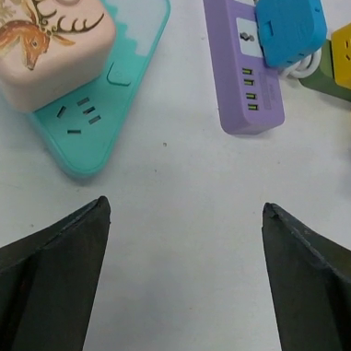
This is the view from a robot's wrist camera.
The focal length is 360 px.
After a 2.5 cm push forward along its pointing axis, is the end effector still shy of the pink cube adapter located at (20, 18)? yes
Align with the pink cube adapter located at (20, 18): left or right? left
